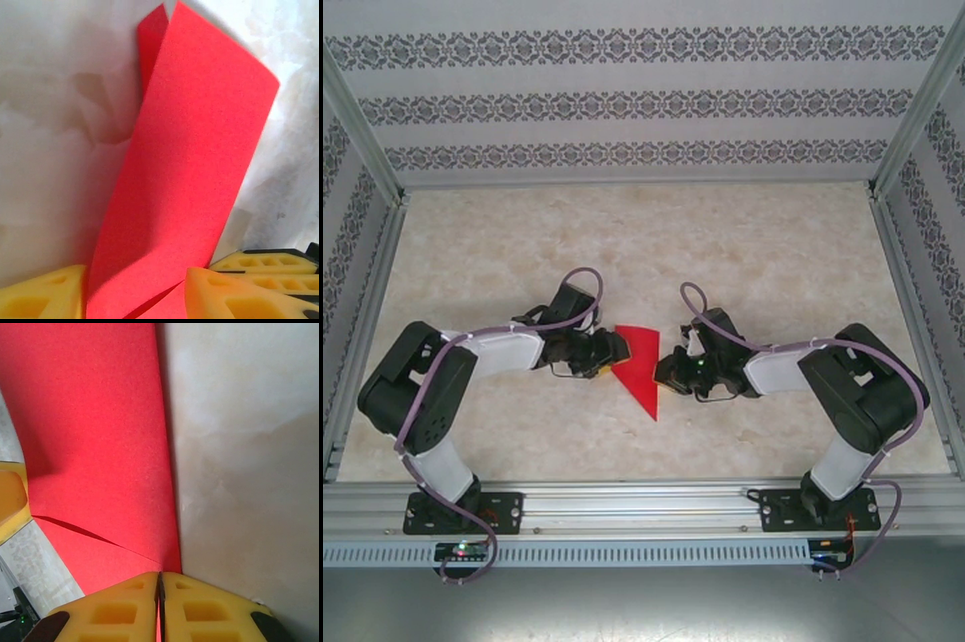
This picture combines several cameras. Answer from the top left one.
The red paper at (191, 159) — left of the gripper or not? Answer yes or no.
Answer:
no
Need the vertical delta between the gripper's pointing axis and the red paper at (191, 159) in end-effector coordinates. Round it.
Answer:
Looks like 3 cm up.
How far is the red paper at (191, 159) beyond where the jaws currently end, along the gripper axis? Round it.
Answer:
3 cm.
